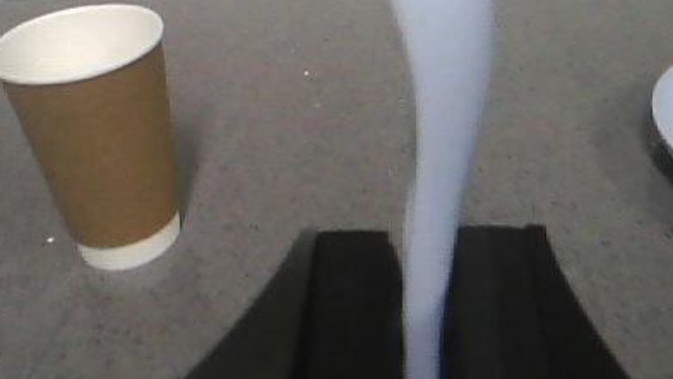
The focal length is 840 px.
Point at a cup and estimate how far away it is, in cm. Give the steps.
Position in the image: (107, 143)
Edges: (72, 9), (95, 267)
Size in the image = sqrt((95 - 72)^2 + (267 - 9)^2) = 259 px
Actual size ≈ 14.4 cm
Depth = focal length * actual size / size in the image = 840 * 14.4 / 259 = 46.7 cm
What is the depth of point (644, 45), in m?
0.690
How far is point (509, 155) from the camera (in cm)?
56.0
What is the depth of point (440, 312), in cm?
10.1
